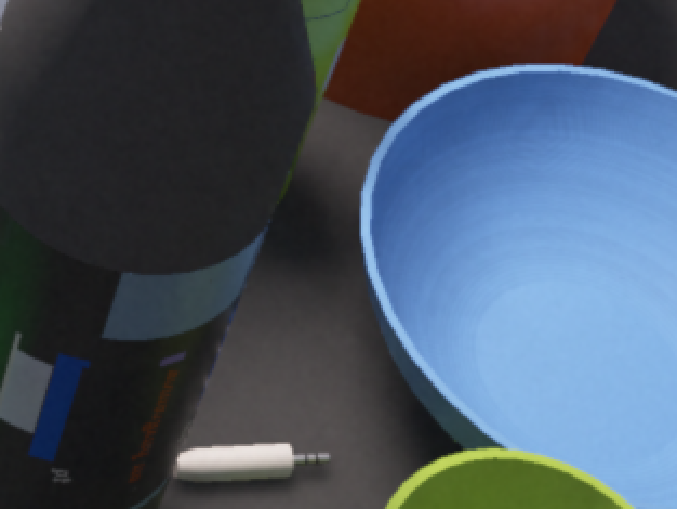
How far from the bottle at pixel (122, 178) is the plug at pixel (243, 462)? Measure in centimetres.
19.3
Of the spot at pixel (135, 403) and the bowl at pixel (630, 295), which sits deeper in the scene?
bowl at pixel (630, 295)
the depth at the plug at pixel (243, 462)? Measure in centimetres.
64.6
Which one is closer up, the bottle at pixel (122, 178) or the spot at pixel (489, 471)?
bottle at pixel (122, 178)
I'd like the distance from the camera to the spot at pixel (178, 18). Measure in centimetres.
45.5
